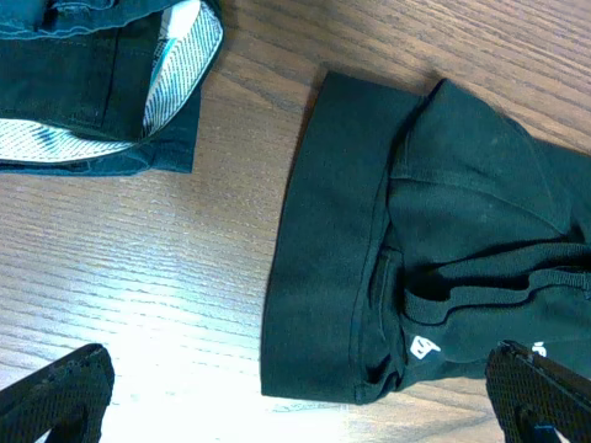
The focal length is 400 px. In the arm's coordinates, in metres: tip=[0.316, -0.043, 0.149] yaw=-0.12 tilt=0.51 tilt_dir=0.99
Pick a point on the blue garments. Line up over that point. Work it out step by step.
Blue garments: at (40, 62)
Spot straight below the gripper: (238, 274)
Gap right in the picture: about -0.088 m
Gap up in the picture: about 0.097 m
Picture right, in the arm's axes = (cos(yaw), sin(yaw)) = (cos(-0.12), sin(-0.12)) = (0.993, -0.120)
Picture up, in the arm's axes = (-sin(yaw), cos(yaw)) = (0.120, 0.993)
Move = gap right * picture right + gap up * picture up = -0.088 * (0.993, -0.120) + 0.097 * (0.120, 0.993) = (-0.076, 0.107) m
Goal = tip + move = (0.316, -0.043) + (-0.076, 0.107) = (0.240, 0.064) m
Distance to move = sqrt((-0.076)^2 + 0.107^2) = 0.131 m
Lined up already (within 0.02 m)? 0.131 >= 0.02, so no
